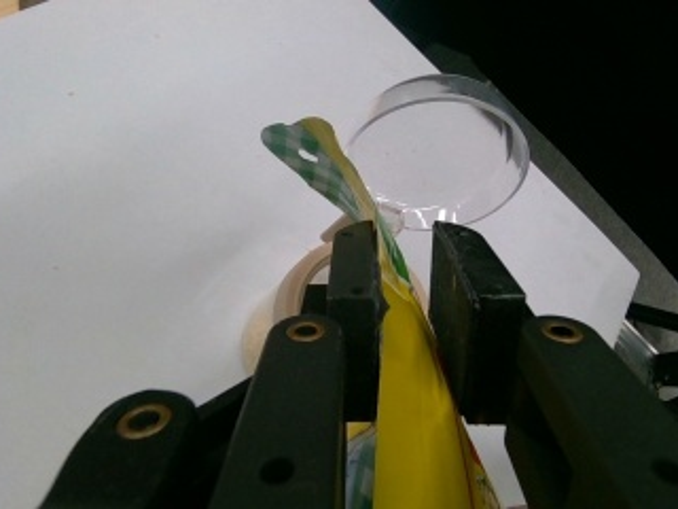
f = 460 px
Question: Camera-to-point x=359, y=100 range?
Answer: 15.4 in

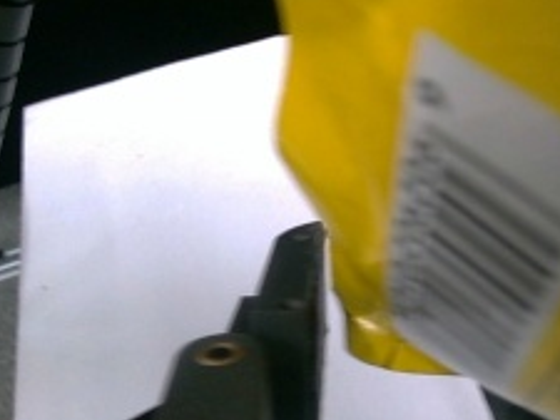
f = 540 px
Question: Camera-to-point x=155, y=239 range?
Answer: 11.3 in

